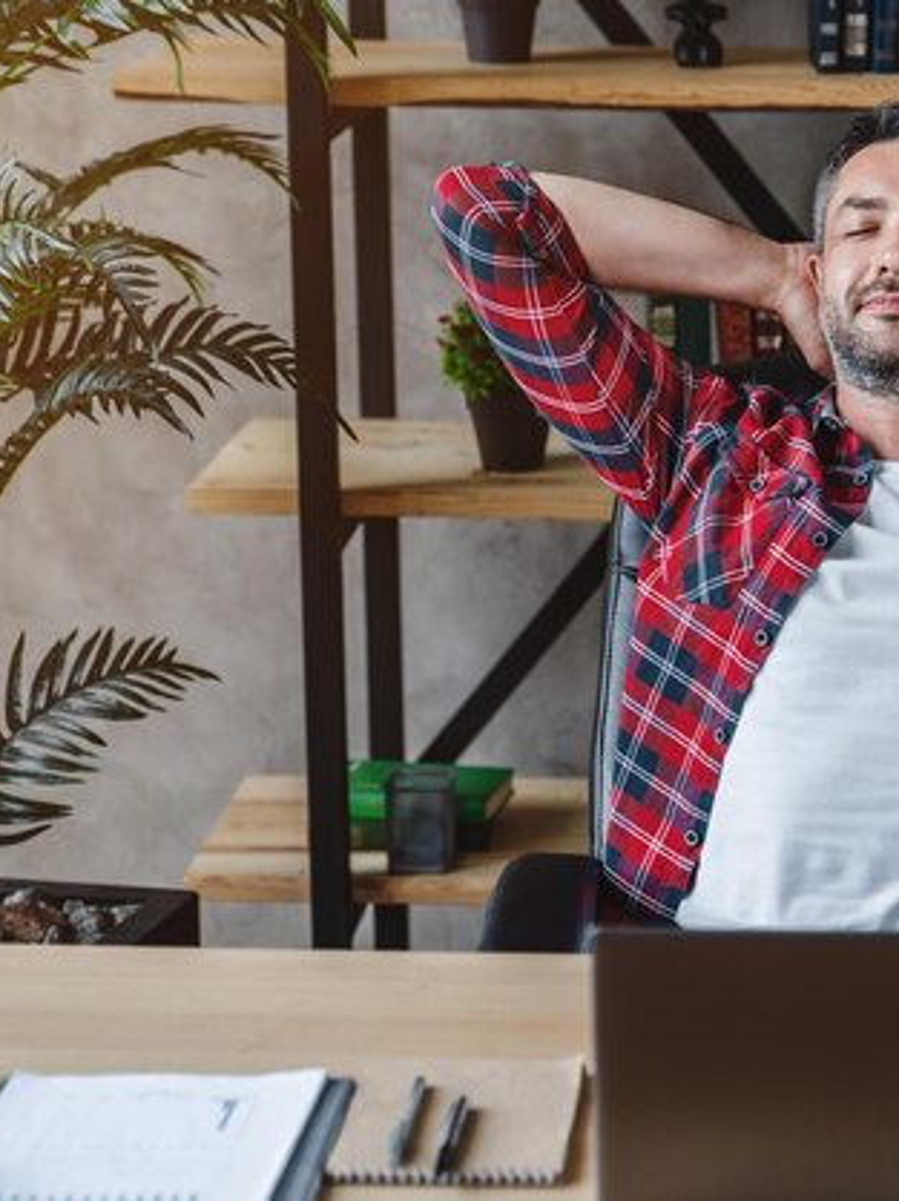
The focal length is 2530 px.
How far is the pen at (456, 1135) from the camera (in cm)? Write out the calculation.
Edges: (467, 1095), (442, 1176)
Physical size across the view ≈ 5.3 cm
Size in pixels = √((467 − 442)² + (1176 − 1095)²) = 85 px
Depth = focal length × physical size ÷ size in pixels = 2530 × 5.3 ÷ 85 = 157.8 cm
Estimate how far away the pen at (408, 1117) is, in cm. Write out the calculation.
Edges: (421, 1075), (394, 1168)
Physical size across the view ≈ 6.1 cm
Size in pixels = √((421 − 394)² + (1168 − 1075)²) = 97 px
Depth = focal length × physical size ÷ size in pixels = 2530 × 6.1 ÷ 97 = 159.1 cm
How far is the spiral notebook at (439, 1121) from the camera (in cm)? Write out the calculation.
Edges: (344, 1120), (577, 1120)
Physical size across the view ≈ 14.8 cm
Size in pixels = 577 − 344 = 233 px
Depth = focal length × physical size ÷ size in pixels = 2530 × 14.8 ÷ 233 = 160.7 cm
